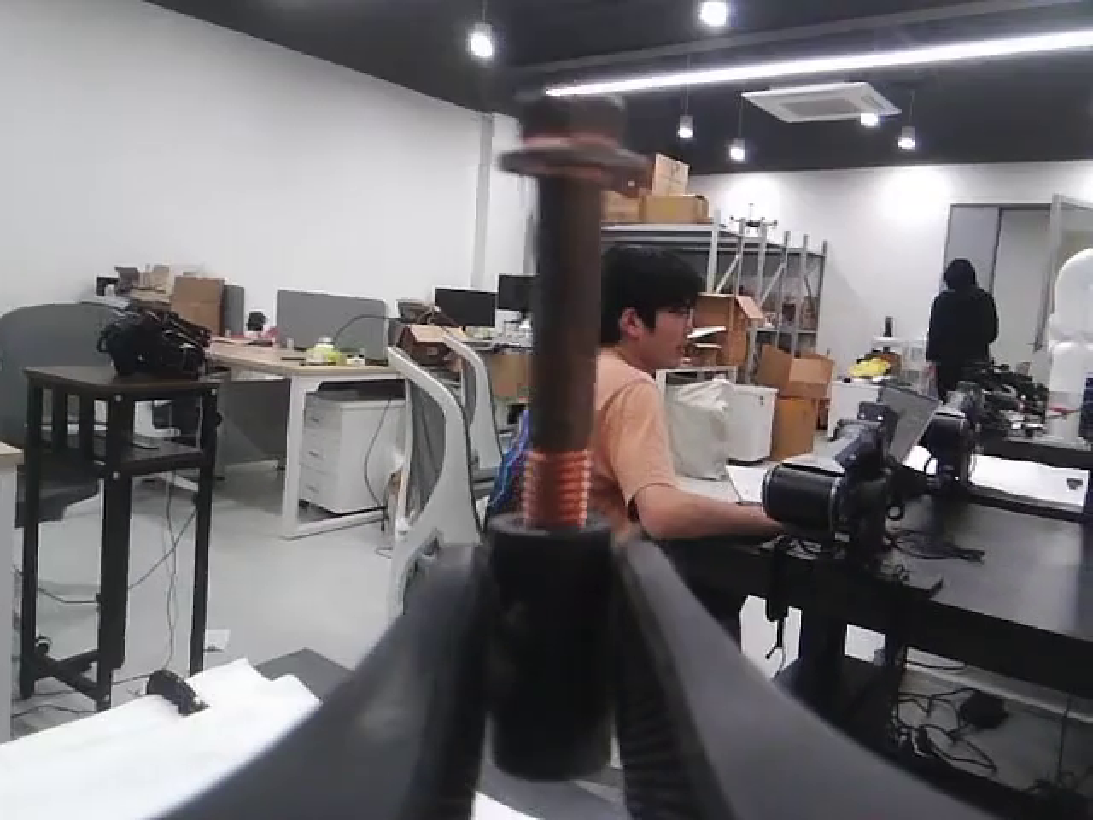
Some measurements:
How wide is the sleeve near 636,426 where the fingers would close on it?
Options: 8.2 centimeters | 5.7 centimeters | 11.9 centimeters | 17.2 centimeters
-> 11.9 centimeters
